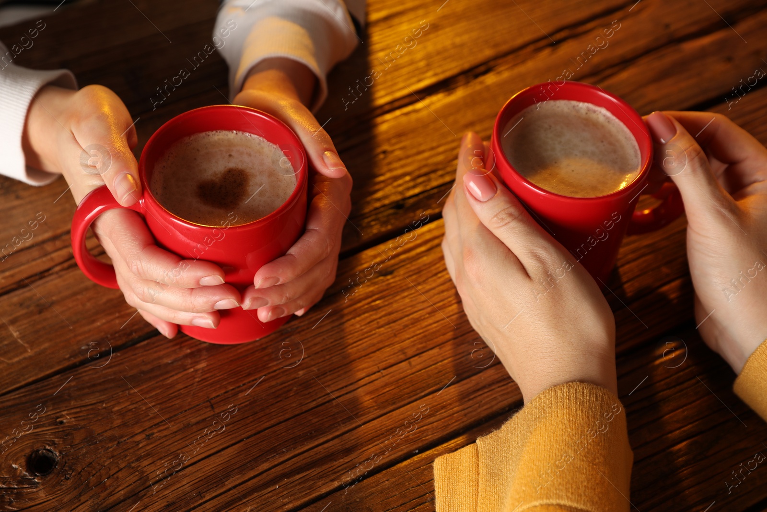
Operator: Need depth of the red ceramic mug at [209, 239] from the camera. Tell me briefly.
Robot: 14.9 inches or so.
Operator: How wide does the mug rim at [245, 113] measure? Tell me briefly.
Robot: It measures about 3.2 inches.
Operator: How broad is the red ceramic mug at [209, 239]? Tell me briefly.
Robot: 4.6 inches, roughly.
